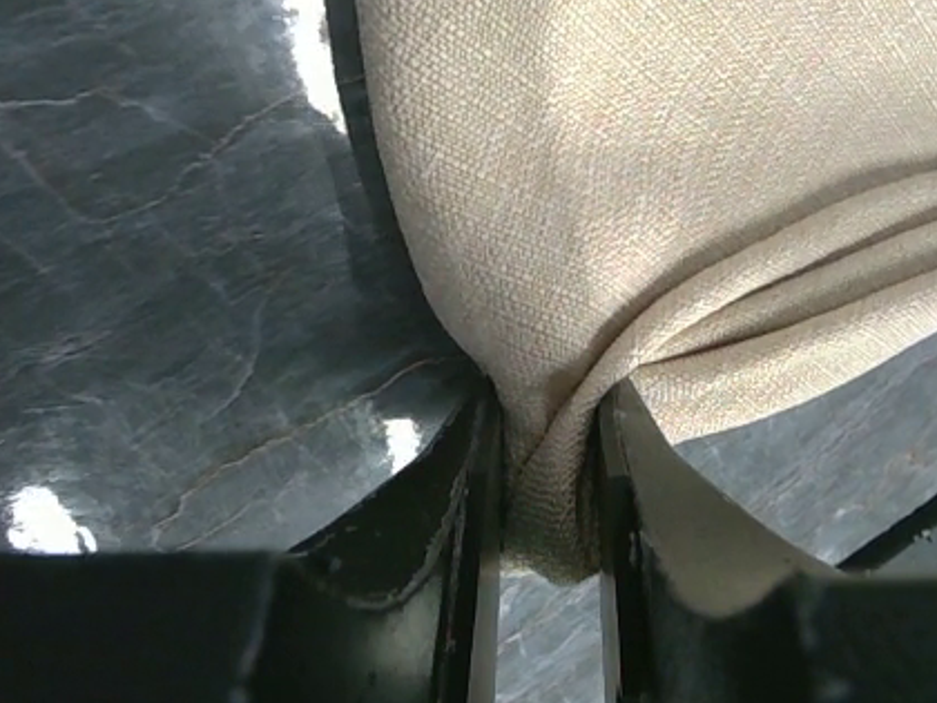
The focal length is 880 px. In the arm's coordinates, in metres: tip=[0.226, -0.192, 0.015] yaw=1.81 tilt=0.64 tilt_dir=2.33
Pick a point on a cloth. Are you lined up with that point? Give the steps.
Cloth: pixel (759, 76)
Where the gripper would land, going straight down: (551, 396)
Offset right in the picture ≈ 0.051 m
Offset up in the picture ≈ 0.043 m
Picture right, in the arm's axes = (cos(yaw), sin(yaw)) = (cos(1.81), sin(1.81)) = (-0.237, 0.972)
Picture up, in the arm's axes = (-sin(yaw), cos(yaw)) = (-0.972, -0.237)
Move = offset right × picture right + offset up × picture up = 0.051 × (-0.237, 0.972) + 0.043 × (-0.972, -0.237) = (-0.054, 0.039) m
New position = tip + move = (0.226, -0.192) + (-0.054, 0.039) = (0.172, -0.153) m
Distance to move = √((-0.054)² + 0.039²) = 0.067 m
Lined up (within 0.02 m)? 0.067 ≥ 0.02, so no
